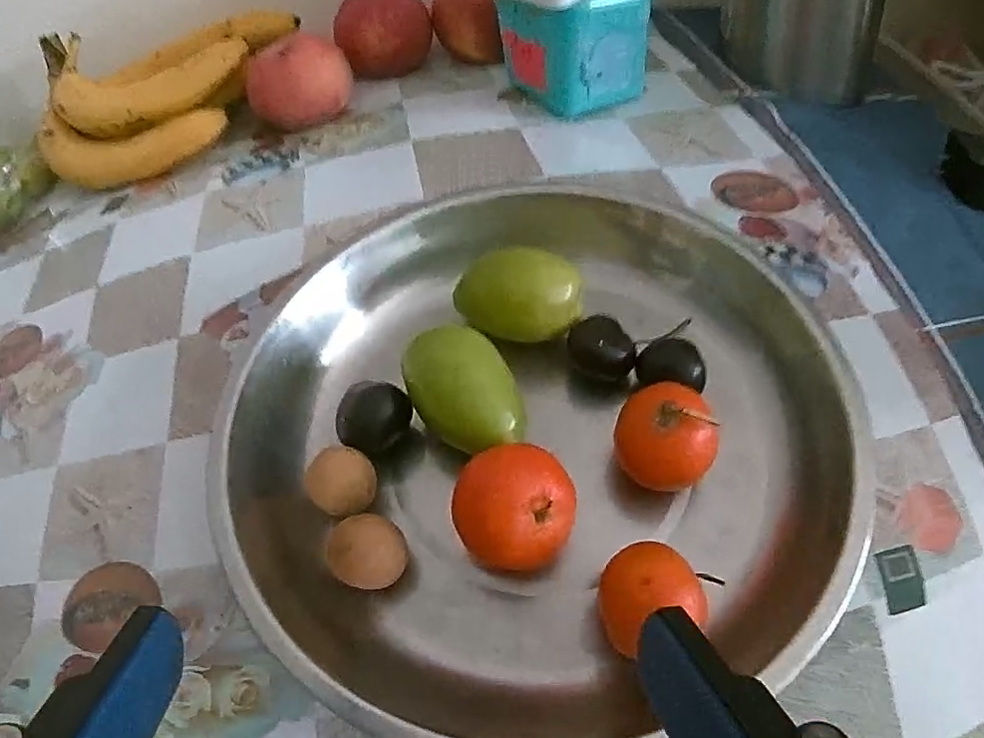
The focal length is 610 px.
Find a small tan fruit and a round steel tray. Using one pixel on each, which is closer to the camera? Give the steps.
Small tan fruit: pixel (339, 482), depth ≈ 21.0 cm
Round steel tray: pixel (467, 666), depth ≈ 18.7 cm
Comparison: 18.7 < 21.0
Closer: round steel tray
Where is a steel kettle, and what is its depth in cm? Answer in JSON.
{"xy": [816, 63], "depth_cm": 29.8}
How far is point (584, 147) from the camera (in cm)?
31.0
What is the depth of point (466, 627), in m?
0.195
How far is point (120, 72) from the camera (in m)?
0.367
